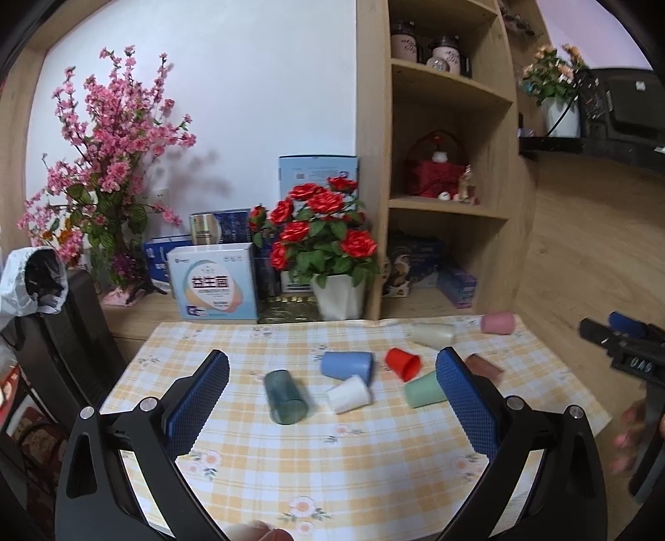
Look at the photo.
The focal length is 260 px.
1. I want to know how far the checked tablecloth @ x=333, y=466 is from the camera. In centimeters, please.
33.6cm
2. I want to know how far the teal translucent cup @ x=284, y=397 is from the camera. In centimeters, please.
40.4cm
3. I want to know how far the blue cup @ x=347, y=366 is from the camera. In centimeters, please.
50.0cm
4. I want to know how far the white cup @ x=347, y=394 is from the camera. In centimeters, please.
43.4cm
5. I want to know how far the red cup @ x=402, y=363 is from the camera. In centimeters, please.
50.8cm
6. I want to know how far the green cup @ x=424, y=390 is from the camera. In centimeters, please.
43.4cm
